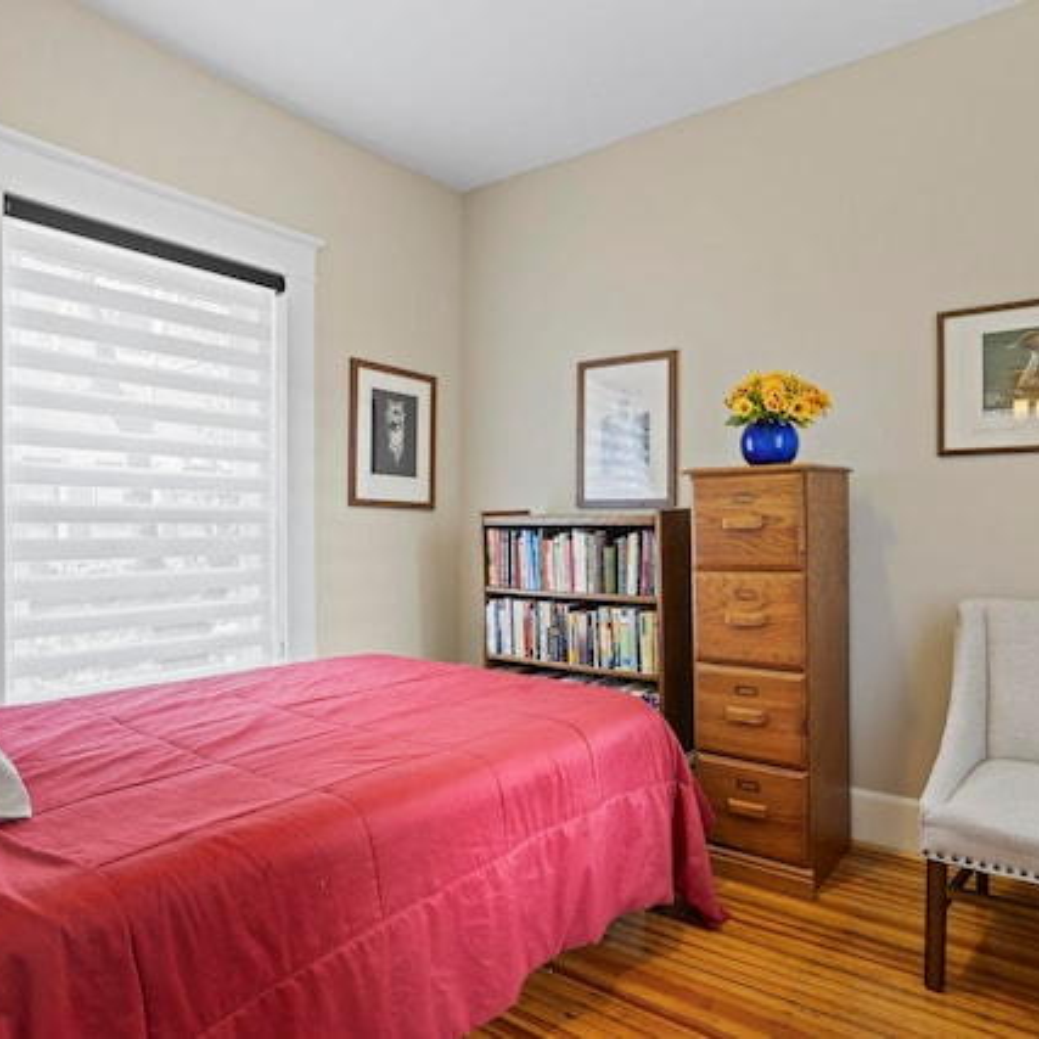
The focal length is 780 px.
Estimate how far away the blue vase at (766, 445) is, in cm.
257.2
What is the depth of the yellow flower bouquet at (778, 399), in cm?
256.4
